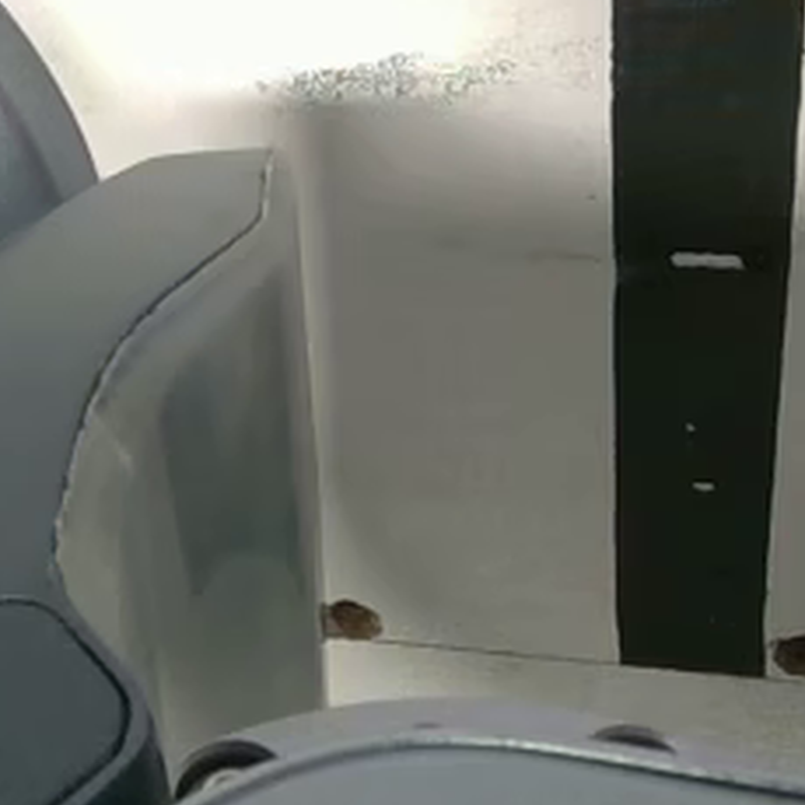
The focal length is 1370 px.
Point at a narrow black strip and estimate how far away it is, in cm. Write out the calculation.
Pixel: (705, 78)
Opposite edges: (610, 57), (799, 68)
Apparent size = sqrt((799 - 610)^2 + (68 - 57)^2) = 189 px
Physical size ≈ 2.0 cm
Depth = focal length * physical size / apparent size = 1370 * 2.0 / 189 = 14.5 cm
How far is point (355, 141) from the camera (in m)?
0.164
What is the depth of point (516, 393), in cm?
17.8
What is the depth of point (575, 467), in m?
0.181
